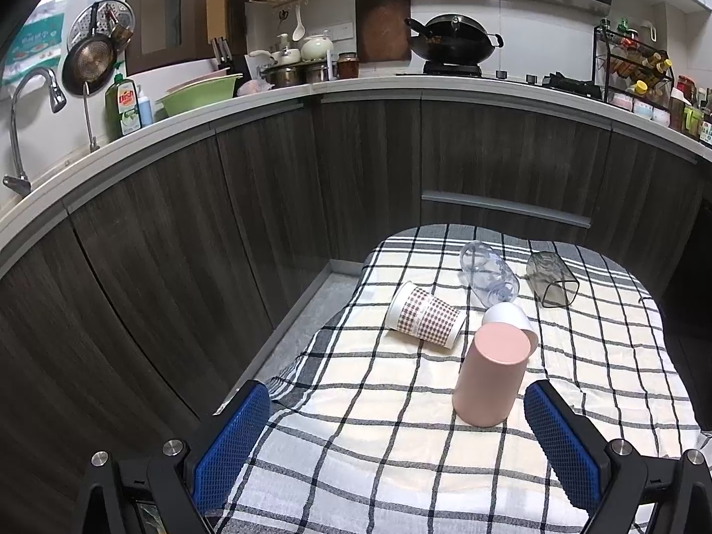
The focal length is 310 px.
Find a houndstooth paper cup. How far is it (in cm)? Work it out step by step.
Position in the image: (415, 313)
Edges: (392, 301), (458, 333)
Span in the image = sqrt((458 - 392)**2 + (333 - 301)**2) = 73 px
Real span ~ 9.4 cm
Depth = focal length * real span / span in the image = 310 * 9.4 / 73 = 39.9 cm
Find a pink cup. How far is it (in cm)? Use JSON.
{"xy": [493, 370], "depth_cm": 26.6}
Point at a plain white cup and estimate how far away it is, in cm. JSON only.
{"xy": [507, 313], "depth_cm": 37.4}
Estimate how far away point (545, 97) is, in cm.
65.4
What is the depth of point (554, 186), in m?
0.834
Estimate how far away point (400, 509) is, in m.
0.245
